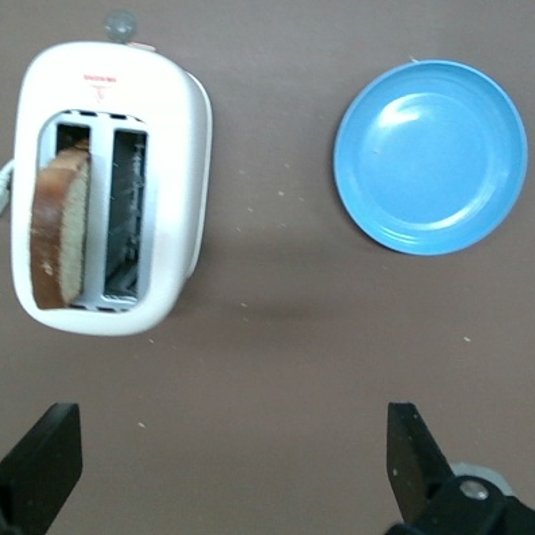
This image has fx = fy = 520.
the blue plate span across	19.8 cm
